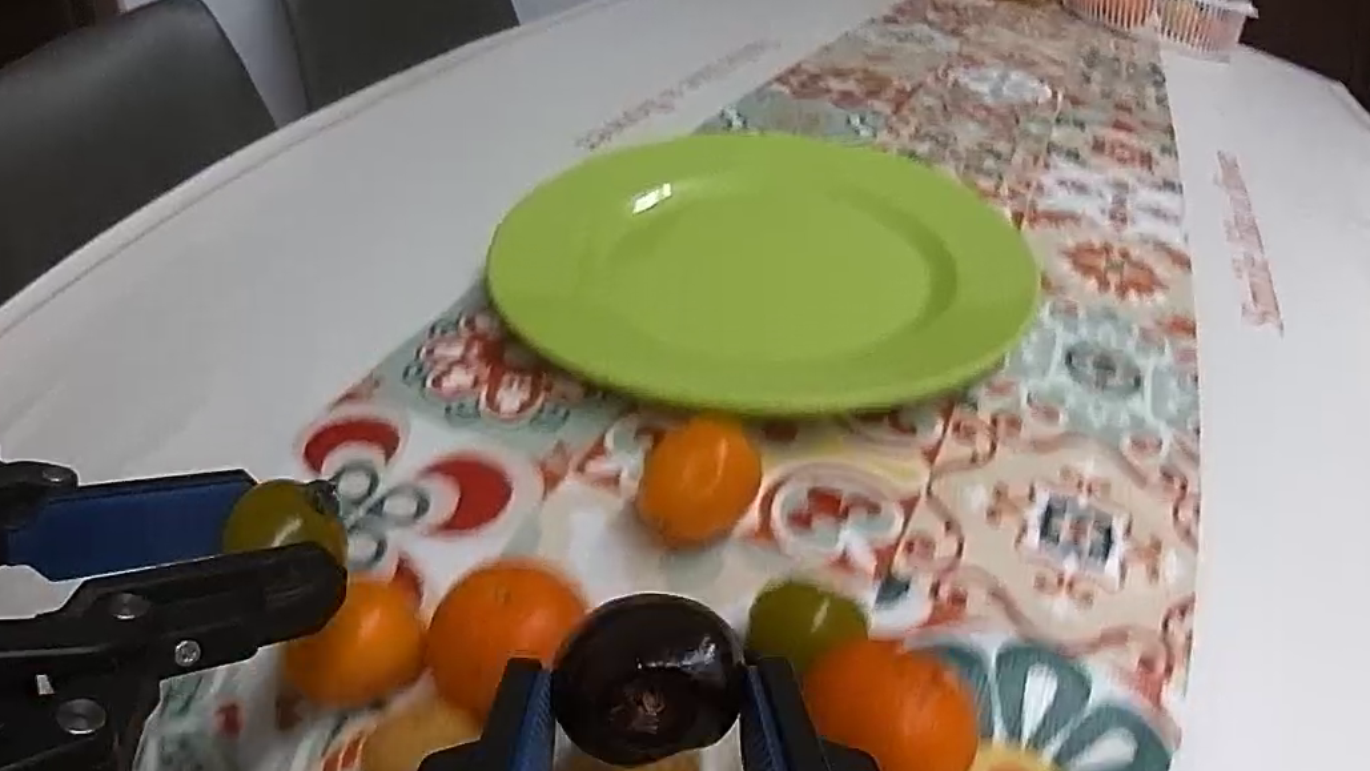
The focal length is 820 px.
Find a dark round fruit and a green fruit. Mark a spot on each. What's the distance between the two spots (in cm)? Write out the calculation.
Dark round fruit: at (653, 674), depth ≈ 11.3 cm
Green fruit: at (276, 512), depth ≈ 14.9 cm
Offset across the image ≈ 7.6 cm
Depth offset = 14.9 - 11.3 = 3.6 cm
Straight-line distance = sqrt(offset across the image^2 + depth offset^2) = sqrt(7.6^2 + 3.6^2) = 8.4 cm
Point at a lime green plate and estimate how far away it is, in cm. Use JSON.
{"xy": [735, 272], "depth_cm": 32.7}
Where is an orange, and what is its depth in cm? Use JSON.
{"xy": [883, 698], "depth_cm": 15.0}
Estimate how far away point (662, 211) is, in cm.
36.6
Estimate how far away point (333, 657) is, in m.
0.178
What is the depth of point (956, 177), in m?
0.408
